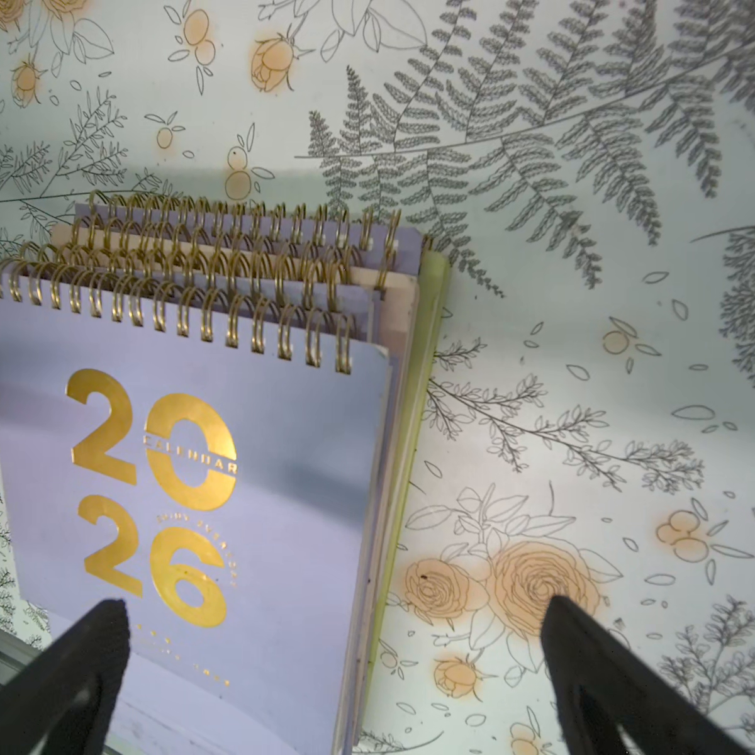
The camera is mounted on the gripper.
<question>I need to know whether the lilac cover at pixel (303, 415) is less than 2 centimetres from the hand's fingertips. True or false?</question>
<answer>false</answer>
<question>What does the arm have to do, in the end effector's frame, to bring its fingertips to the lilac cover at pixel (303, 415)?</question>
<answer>left: 0.7 centimetres, then up: 2.9 centimetres, then forward: 3.6 centimetres</answer>
